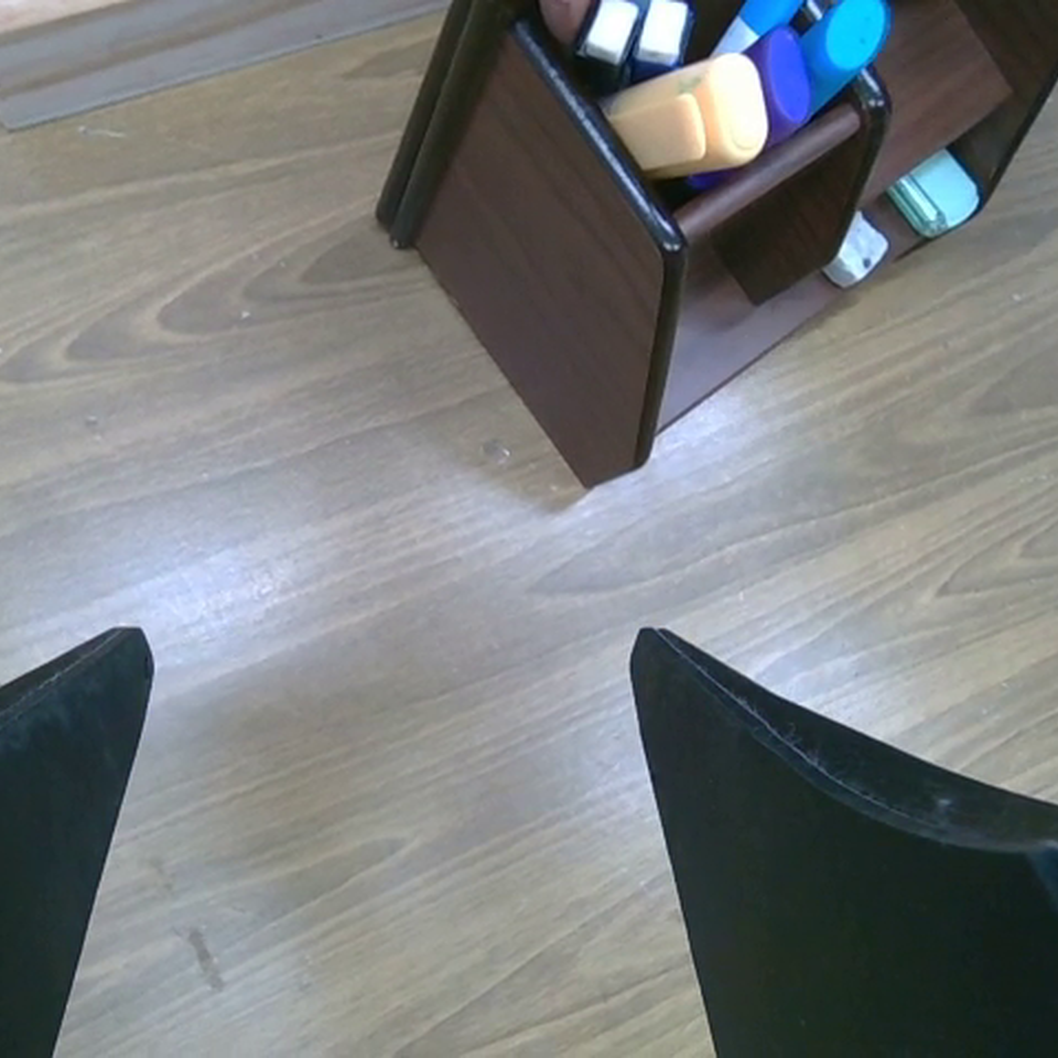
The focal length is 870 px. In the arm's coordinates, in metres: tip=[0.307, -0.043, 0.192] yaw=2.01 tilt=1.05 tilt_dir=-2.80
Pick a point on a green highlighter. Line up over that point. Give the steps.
Green highlighter: pixel (935, 197)
Spot straight below the gripper: (334, 670)
Offset right in the image: about 0.217 m
Offset up in the image: about 0.172 m
Image right, in the arm's axes = (cos(yaw), sin(yaw)) = (cos(2.01), sin(2.01)) = (-0.425, 0.905)
Image up, in the arm's axes = (-sin(yaw), cos(yaw)) = (-0.905, -0.425)
Move = offset right * image right + offset up * image up = 0.217 * (-0.425, 0.905) + 0.172 * (-0.905, -0.425) = (-0.248, 0.123) m
Target = tip + move = (0.307, -0.043) + (-0.248, 0.123) = (0.059, 0.080) m
Length of the move = sqrt((-0.248)^2 + 0.123^2) = 0.277 m
Lined up before moving (within 0.02 m)? 0.277 >= 0.02, so no
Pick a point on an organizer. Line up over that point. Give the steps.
Organizer: pixel (618, 296)
Spot straight below the gripper: (334, 670)
Offset right in the image: about 0.072 m
Offset up in the image: about 0.102 m
Image right, in the arm's axes = (cos(yaw), sin(yaw)) = (cos(2.01), sin(2.01)) = (-0.425, 0.905)
Image up, in the arm's axes = (-sin(yaw), cos(yaw)) = (-0.905, -0.425)
Move = offset right * image right + offset up * image up = 0.072 * (-0.425, 0.905) + 0.102 * (-0.905, -0.425) = (-0.123, 0.022) m
Target = tip + move = (0.307, -0.043) + (-0.123, 0.022) = (0.184, -0.021) m
Length of the move = sqrt((-0.123)^2 + 0.022^2) = 0.125 m
Lined up before moving (within 0.02 m)? 0.125 >= 0.02, so no
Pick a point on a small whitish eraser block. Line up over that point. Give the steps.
Small whitish eraser block: pixel (862, 252)
Spot straight below the gripper: (334, 670)
Offset right in the image: about 0.186 m
Offset up in the image: about 0.148 m
Image right, in the arm's axes = (cos(yaw), sin(yaw)) = (cos(2.01), sin(2.01)) = (-0.425, 0.905)
Image up, in the arm's axes = (-sin(yaw), cos(yaw)) = (-0.905, -0.425)
Move = offset right * image right + offset up * image up = 0.186 * (-0.425, 0.905) + 0.148 * (-0.905, -0.425) = (-0.213, 0.105) m
Target = tip + move = (0.307, -0.043) + (-0.213, 0.105) = (0.094, 0.062) m
Length of the move = sqrt((-0.213)^2 + 0.105^2) = 0.237 m
Lined up before moving (within 0.02 m)? 0.237 >= 0.02, so no
